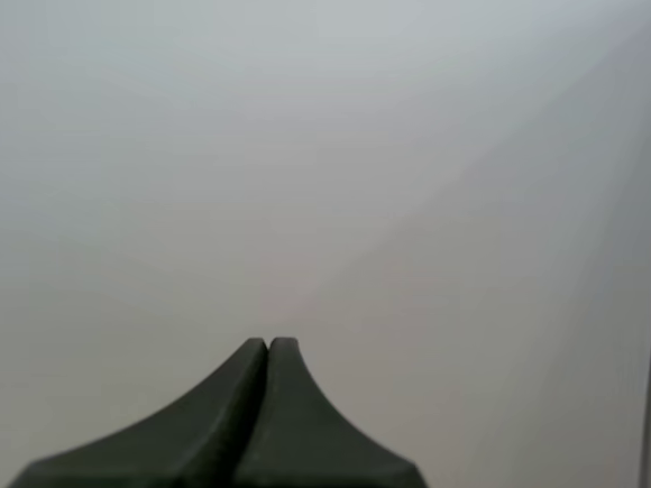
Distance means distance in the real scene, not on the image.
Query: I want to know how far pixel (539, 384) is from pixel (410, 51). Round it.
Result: About 15 inches.
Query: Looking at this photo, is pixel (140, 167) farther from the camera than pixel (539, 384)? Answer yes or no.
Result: No.
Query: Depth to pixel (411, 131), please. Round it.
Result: About 16 inches.
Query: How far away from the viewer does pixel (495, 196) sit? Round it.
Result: About 17 inches.
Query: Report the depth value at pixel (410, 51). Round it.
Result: About 16 inches.
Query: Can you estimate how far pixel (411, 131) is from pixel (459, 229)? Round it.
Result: About 4 inches.
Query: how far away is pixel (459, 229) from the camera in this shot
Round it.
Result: About 17 inches.
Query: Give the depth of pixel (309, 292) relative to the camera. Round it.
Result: About 17 inches.
